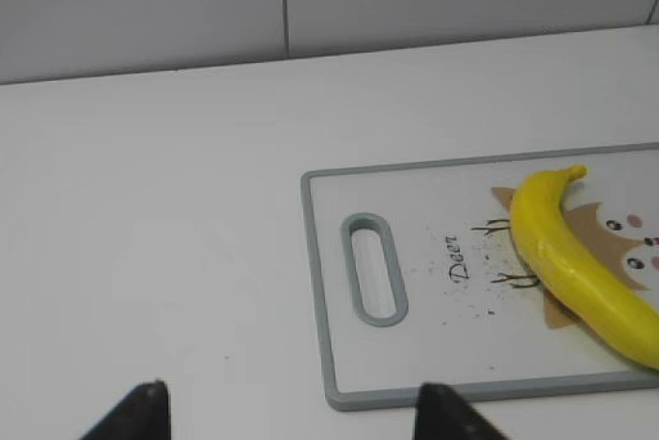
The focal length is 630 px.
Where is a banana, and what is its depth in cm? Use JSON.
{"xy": [568, 269], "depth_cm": 43.3}
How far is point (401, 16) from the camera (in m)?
0.672
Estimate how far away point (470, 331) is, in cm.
44.6
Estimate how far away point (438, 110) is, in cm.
61.7
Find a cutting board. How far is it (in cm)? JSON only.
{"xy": [425, 295], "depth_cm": 46.8}
